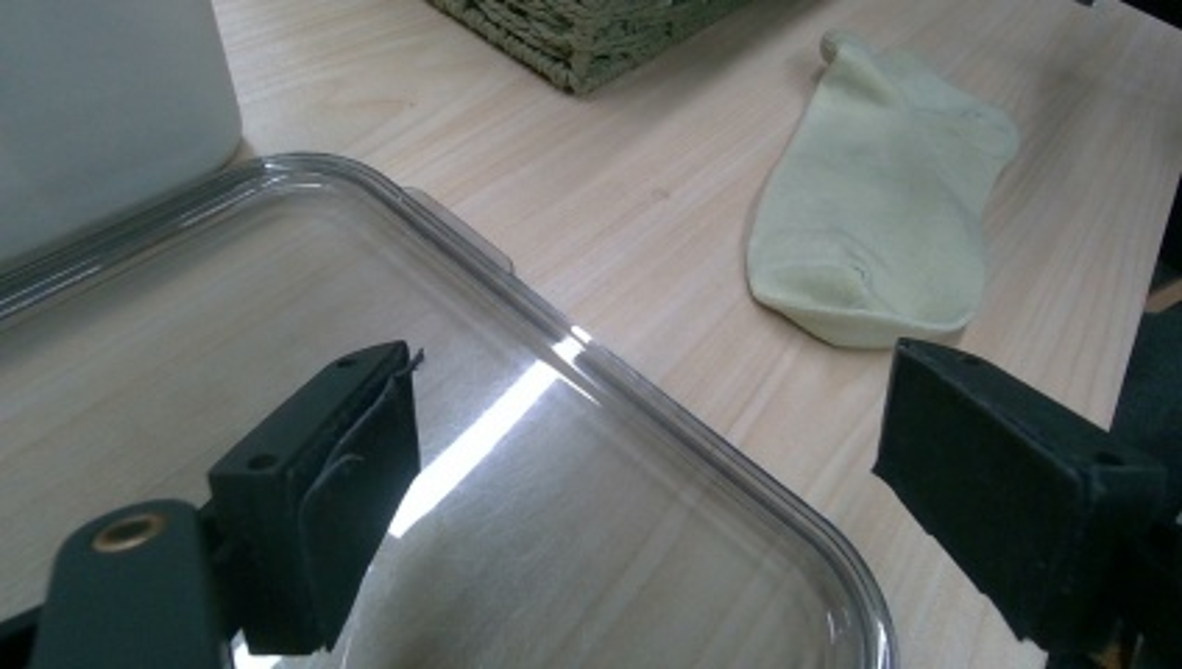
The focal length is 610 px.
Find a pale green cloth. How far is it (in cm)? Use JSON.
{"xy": [868, 246], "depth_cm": 20.5}
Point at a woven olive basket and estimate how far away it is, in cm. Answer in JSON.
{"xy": [581, 40], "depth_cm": 20.3}
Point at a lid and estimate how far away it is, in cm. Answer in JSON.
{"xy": [597, 542], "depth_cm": 13.3}
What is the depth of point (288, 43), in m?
0.21
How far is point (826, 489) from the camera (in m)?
0.15
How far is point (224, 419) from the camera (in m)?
0.13
